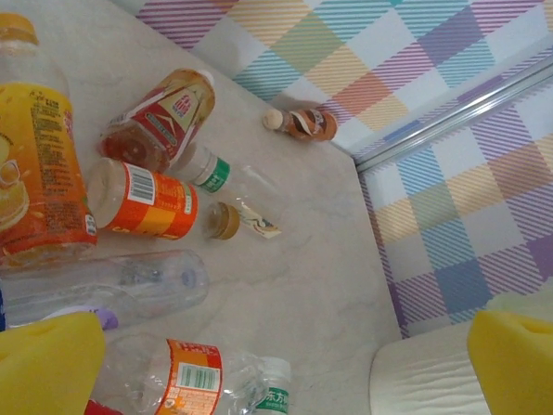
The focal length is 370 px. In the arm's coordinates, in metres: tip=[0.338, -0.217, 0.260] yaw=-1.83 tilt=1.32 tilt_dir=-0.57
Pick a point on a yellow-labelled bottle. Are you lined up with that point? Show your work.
Yellow-labelled bottle: pixel (32, 146)
Going straight down, the gripper lands: below the image
Gap right in the image ≈ -0.057 m
Gap up in the image ≈ 0.153 m
Image right, in the arm's axes = (cos(yaw), sin(yaw)) = (cos(-1.83), sin(-1.83)) = (-0.256, -0.967)
Image up, in the arm's axes = (-sin(yaw), cos(yaw)) = (0.967, -0.256)
Move = gap right · image right + gap up · image up = -0.057 · (-0.256, -0.967) + 0.153 · (0.967, -0.256) = (0.163, 0.016) m
Target = tip + move = (0.338, -0.217) + (0.163, 0.016) = (0.501, -0.201) m
Length of the move = √(0.163² + 0.016²) = 0.164 m
Lined up (within 0.02 m)? 0.164 ≥ 0.02, so no
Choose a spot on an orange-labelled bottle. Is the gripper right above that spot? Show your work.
Orange-labelled bottle: pixel (190, 379)
Going straight down, the gripper lands: below the image
Gap right in the image ≈ 0.101 m
Gap up in the image ≈ 0.037 m
Image right, in the arm's axes = (cos(yaw), sin(yaw)) = (cos(-1.83), sin(-1.83)) = (-0.256, -0.967)
Image up, in the arm's axes = (-sin(yaw), cos(yaw)) = (0.967, -0.256)
Move = gap right · image right + gap up · image up = 0.101 · (-0.256, -0.967) + 0.037 · (0.967, -0.256) = (0.010, -0.107) m
Target = tip + move = (0.338, -0.217) + (0.010, -0.107) = (0.348, -0.324) m
Length of the move = √(0.010² + (-0.107)²) = 0.107 m
Lined up (within 0.02 m)? 0.107 ≥ 0.02, so no
